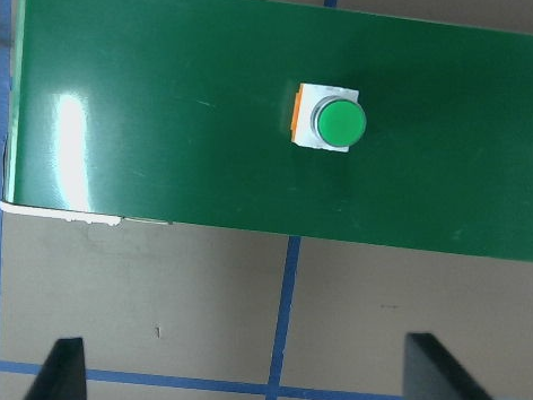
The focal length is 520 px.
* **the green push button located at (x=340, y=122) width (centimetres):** 3
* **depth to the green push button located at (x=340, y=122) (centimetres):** 29
